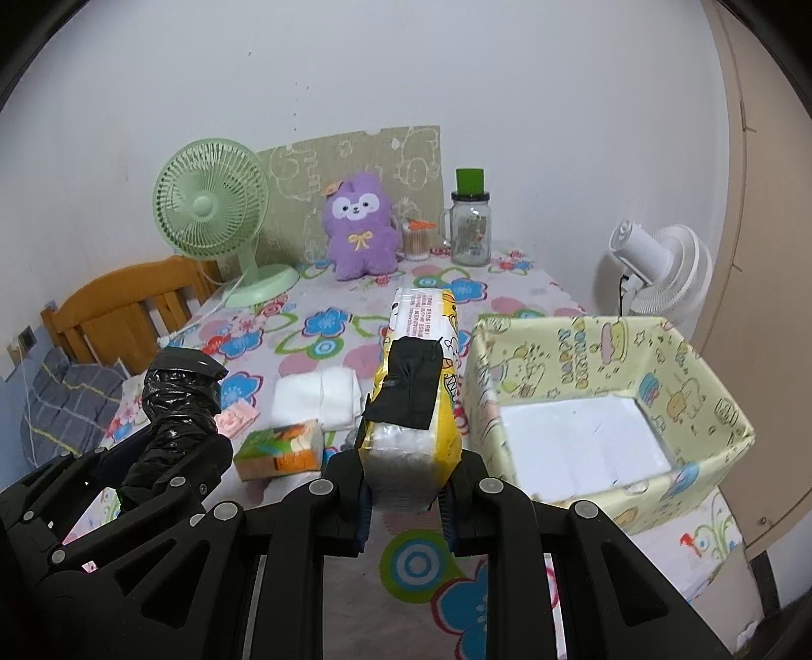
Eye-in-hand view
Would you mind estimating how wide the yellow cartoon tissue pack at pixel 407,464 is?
2.3 centimeters wide.
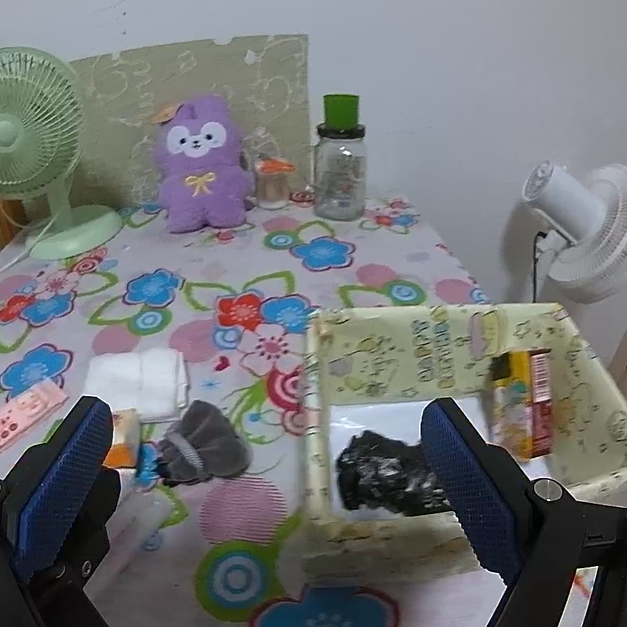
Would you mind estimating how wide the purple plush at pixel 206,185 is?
12.3 centimeters wide.
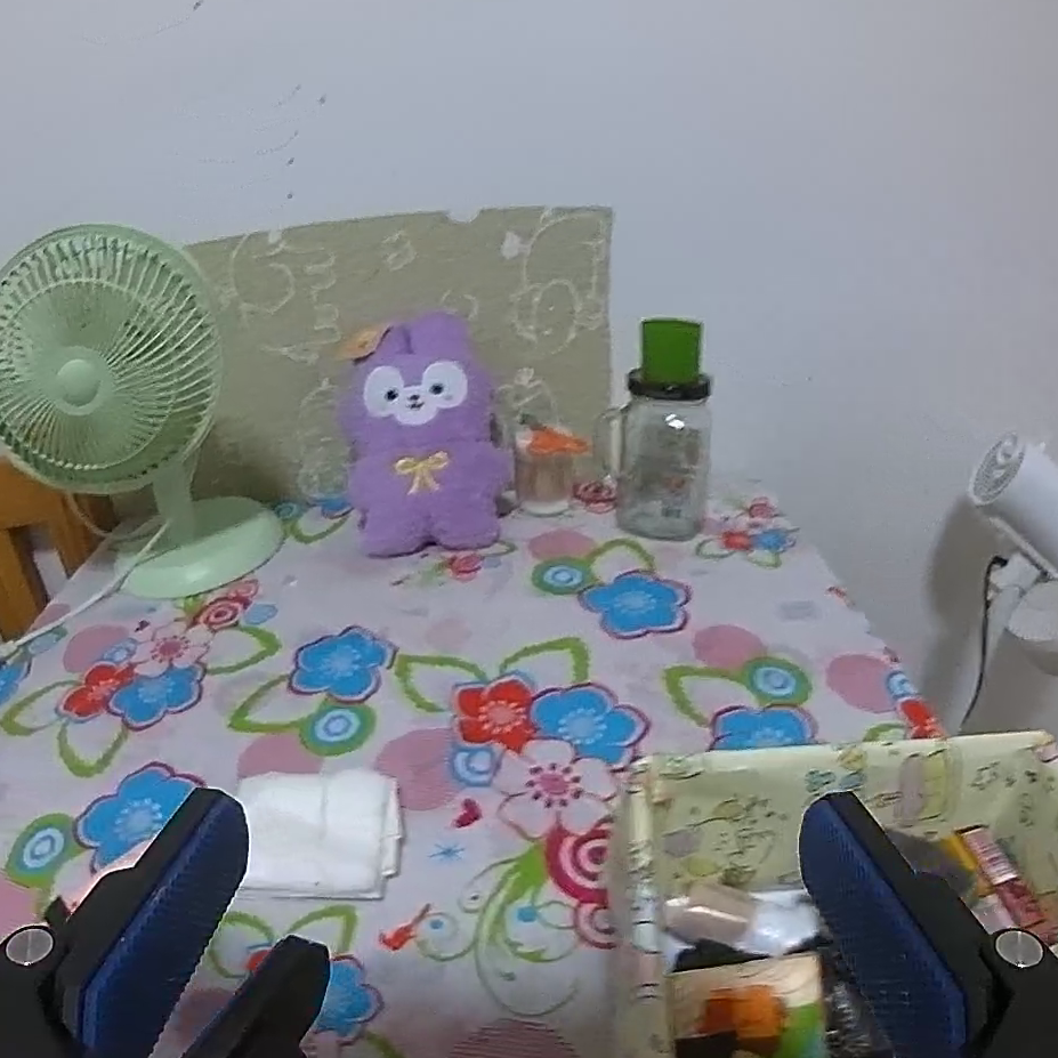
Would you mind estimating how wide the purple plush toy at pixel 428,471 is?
12.3 centimeters wide.
